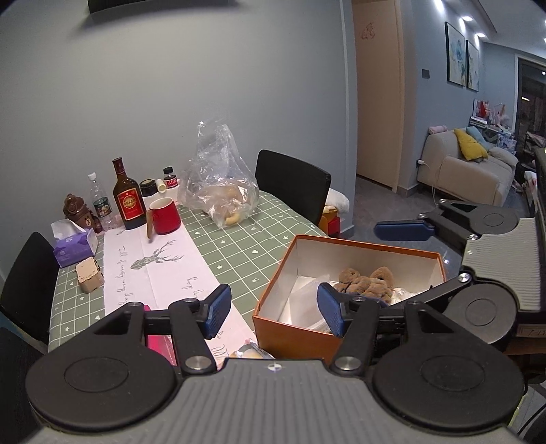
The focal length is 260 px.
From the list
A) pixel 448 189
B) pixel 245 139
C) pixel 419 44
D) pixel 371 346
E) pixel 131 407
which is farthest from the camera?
pixel 448 189

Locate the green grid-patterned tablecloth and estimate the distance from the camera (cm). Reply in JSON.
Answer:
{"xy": [239, 249], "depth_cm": 67.3}

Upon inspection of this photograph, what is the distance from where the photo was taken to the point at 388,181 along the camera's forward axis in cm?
255.2

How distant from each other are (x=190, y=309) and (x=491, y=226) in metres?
0.196

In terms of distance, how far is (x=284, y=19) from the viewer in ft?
3.026

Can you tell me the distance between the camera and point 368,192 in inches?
100.07

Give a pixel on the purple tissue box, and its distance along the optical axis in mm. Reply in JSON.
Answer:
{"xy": [73, 247], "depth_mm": 632}

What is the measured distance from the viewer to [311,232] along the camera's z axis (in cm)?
70.6

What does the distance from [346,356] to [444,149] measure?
8.941ft

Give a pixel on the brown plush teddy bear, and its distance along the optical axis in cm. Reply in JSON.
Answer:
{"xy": [367, 281], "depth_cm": 41.5}

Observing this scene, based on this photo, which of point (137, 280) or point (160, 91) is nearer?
point (137, 280)

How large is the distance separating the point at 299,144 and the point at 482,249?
4.151ft

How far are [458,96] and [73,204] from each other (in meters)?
3.894

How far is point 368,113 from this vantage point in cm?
240.8

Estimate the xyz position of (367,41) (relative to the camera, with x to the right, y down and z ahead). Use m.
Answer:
(0.961, -1.913, 1.965)

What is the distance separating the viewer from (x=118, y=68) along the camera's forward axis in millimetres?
674

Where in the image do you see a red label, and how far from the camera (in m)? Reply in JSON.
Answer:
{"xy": [128, 201], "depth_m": 0.767}

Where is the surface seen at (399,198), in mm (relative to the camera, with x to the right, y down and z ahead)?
(1290, -297, 2366)

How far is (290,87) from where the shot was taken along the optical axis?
43.88 inches

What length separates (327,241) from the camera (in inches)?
19.28

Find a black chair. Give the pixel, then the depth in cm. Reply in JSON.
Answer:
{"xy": [290, 184], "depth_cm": 87.7}

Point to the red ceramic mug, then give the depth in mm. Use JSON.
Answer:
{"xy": [165, 216], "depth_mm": 739}

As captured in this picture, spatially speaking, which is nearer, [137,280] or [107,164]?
[137,280]
